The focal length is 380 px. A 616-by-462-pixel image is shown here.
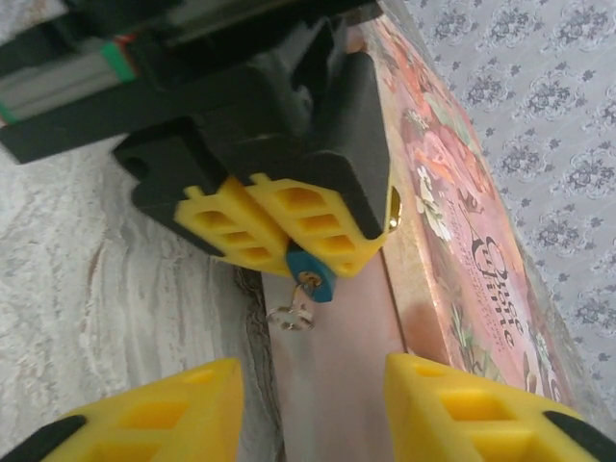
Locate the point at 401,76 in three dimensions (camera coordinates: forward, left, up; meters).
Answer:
(0.197, -0.049, 0.082)

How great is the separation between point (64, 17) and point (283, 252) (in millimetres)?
75

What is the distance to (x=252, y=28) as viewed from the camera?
73mm

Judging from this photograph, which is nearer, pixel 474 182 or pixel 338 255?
pixel 338 255

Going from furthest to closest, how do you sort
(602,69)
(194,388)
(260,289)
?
(602,69) > (260,289) > (194,388)

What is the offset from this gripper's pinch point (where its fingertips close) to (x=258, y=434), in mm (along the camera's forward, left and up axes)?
(95, 27, -67)

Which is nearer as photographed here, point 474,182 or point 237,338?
point 237,338

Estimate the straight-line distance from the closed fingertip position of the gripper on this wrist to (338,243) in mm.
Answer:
37

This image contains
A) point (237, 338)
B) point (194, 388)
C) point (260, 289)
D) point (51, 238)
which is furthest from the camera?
point (260, 289)

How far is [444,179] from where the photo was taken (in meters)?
0.19

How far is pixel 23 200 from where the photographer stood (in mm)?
161

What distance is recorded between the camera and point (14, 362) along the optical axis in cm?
14.0

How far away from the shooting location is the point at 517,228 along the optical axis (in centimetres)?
55.0

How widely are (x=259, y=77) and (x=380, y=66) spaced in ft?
0.44

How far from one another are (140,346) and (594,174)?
55.5 centimetres

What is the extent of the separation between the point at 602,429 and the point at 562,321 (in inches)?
5.05

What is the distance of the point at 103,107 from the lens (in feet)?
0.23

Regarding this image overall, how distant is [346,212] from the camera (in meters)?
0.09

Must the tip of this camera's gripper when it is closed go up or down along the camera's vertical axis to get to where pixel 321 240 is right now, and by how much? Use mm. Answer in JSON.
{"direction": "up", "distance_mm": 33}

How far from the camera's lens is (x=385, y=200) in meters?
0.10

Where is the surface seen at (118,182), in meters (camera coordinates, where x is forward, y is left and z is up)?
(0.191, 0.097, 0.025)

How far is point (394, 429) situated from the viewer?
8.5 centimetres

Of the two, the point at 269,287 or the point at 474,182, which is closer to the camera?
the point at 269,287

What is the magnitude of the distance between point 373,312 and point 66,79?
116 mm

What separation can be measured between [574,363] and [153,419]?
0.56 meters

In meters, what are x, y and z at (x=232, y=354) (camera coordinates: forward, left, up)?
(0.195, 0.040, -0.064)

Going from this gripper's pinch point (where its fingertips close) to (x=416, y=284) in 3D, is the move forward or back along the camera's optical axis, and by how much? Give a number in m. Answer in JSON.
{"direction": "forward", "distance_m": 0.043}
